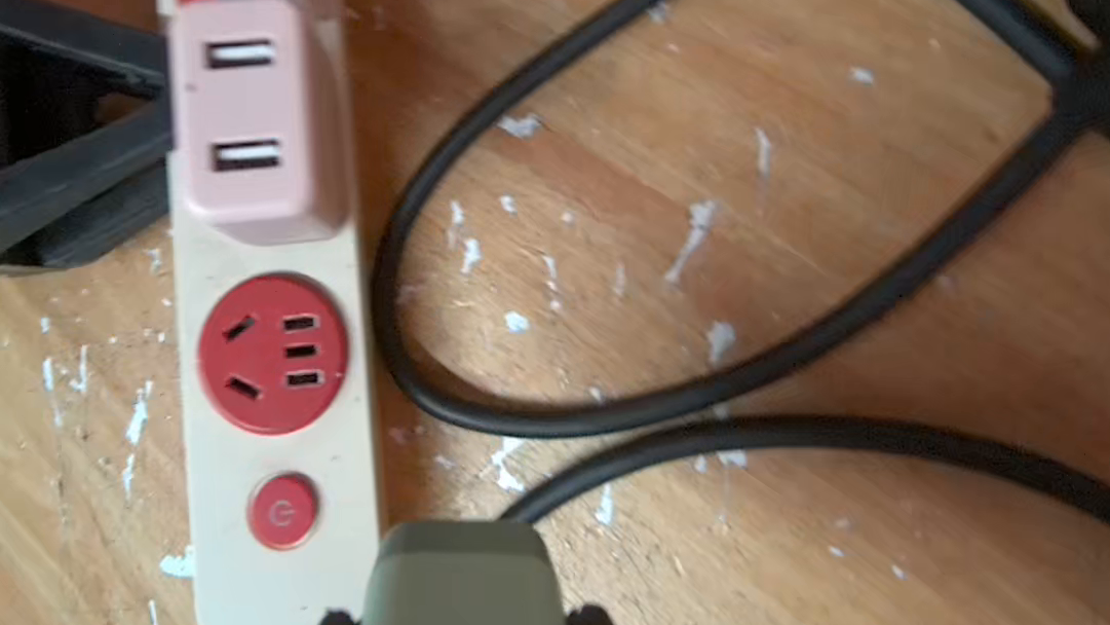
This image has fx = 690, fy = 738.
If a banner gradually covered the image from the bottom up, which of the cream strip or the red socket would be hidden first? -> the cream strip
For the shortest reach from an image edge to the red socket, should the arm enter from the right or left edge? -> left
The red socket sits toward which compass direction, east or west, if this photo was taken with the camera level and looking south? -> east
Would a gripper entering from the right border of the photo reach the pink plug sooner than one entering from the left border? -> no
